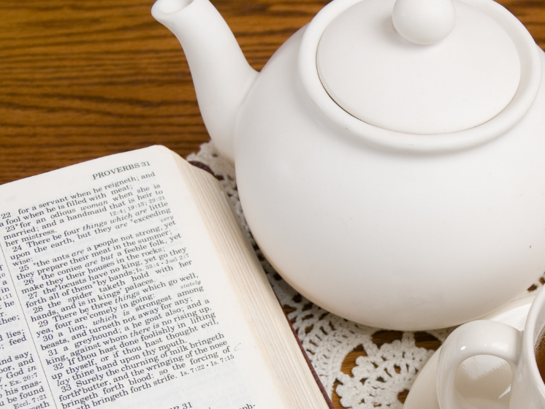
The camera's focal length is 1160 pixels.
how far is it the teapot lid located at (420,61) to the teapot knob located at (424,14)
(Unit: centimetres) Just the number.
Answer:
1.9
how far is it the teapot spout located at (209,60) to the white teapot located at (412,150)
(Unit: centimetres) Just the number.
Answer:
11.3
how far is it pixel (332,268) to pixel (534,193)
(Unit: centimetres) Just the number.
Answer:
8.6
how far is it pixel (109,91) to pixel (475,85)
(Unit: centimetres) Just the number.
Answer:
24.0
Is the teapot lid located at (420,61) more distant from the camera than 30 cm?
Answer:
Yes
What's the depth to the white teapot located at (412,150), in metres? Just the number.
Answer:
0.441
